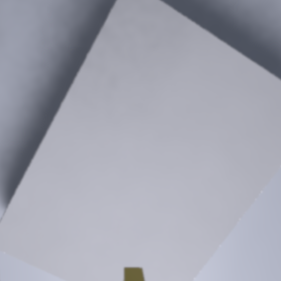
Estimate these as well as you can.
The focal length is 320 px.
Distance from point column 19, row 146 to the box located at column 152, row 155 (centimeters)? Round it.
12 centimetres
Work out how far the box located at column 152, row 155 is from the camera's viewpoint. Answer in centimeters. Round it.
23 centimetres
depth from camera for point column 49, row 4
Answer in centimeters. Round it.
25 centimetres
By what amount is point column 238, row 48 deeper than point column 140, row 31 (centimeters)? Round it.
6 centimetres
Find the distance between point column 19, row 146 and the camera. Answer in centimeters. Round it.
27 centimetres
